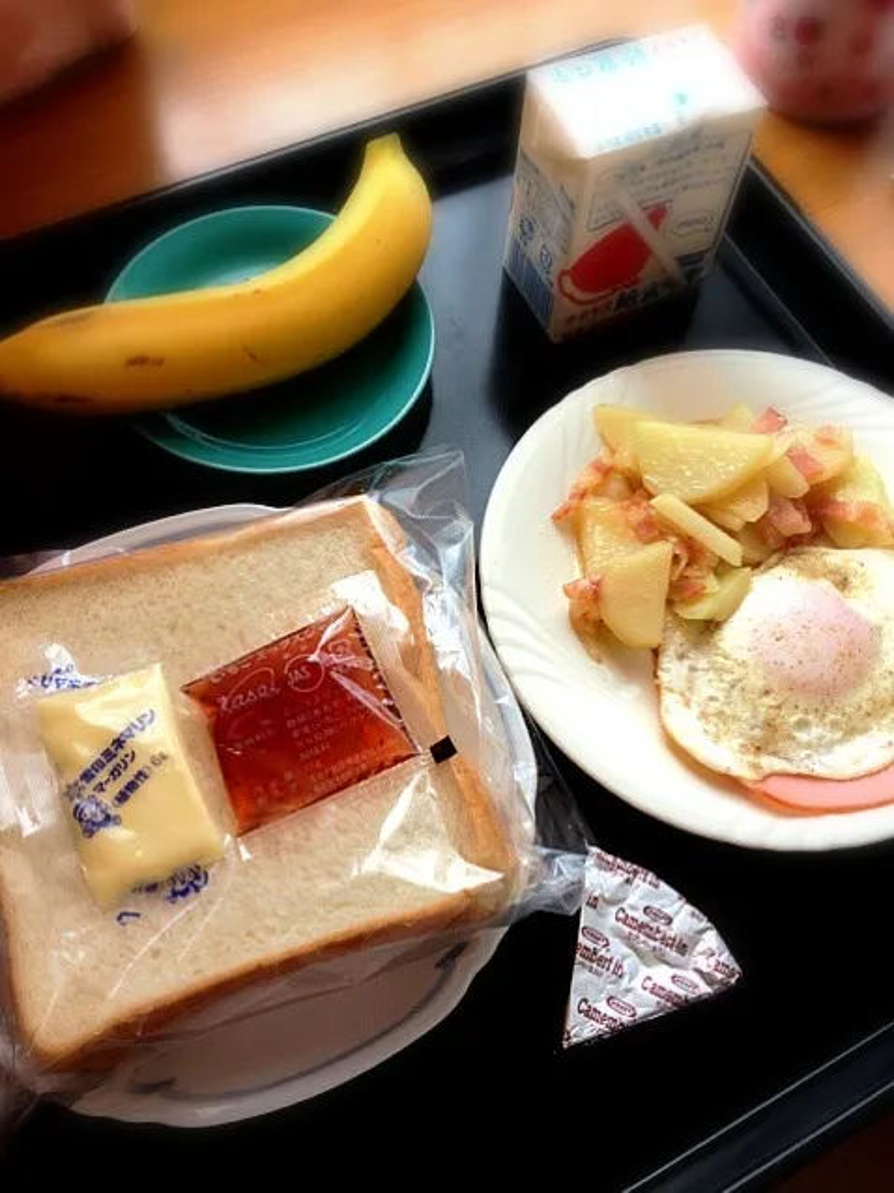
Relative to the camera, is the green plate at column 302, row 399 farther off than the white ceramic plate at column 315, row 1021? True or false? Answer: true
how far away is the potato slice at column 698, row 459 from the camera in this shot
I need it in m. Answer: The depth is 0.593 m.
Estimate the distance from the camera to the yellow butter pat. I need it in m. Answer: Roughly 0.493 m.
Say the depth of the paper milk carton at column 625, row 176. I need it in m. Answer: Depth: 0.590 m.
The spot at column 850, row 191 or the spot at column 681, row 649: which one is nearer the camera? Answer: It's the spot at column 681, row 649.
